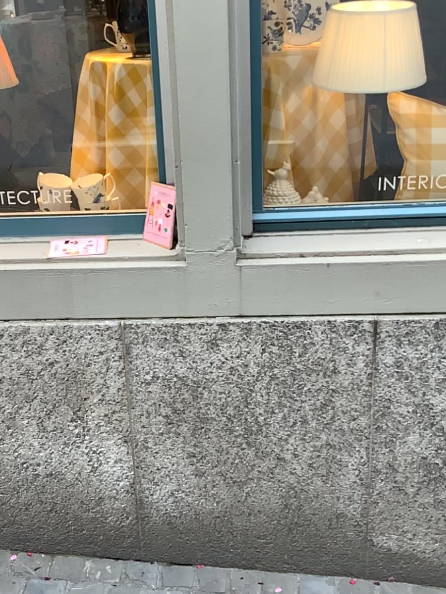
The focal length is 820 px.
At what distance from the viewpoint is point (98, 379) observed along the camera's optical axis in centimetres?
208

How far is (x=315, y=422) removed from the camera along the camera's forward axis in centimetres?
210

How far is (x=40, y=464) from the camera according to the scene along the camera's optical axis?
85.6 inches

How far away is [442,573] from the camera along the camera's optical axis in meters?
2.25

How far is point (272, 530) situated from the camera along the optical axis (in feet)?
7.28

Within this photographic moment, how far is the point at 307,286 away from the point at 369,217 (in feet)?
0.83

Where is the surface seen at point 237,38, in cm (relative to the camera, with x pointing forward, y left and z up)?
(190, -3, 59)

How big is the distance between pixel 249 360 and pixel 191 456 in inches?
12.6

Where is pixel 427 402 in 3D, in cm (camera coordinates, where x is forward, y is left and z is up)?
(207, -51, -26)

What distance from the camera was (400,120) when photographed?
216 cm

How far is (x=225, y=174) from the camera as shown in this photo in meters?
1.94

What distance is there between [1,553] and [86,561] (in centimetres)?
24

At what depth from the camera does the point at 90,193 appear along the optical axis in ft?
7.34

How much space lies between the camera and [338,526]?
7.24 feet

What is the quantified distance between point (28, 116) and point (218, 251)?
1938 millimetres

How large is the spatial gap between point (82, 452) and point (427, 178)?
1.14 meters

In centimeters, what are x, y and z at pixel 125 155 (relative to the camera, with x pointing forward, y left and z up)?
(234, 28, 40)
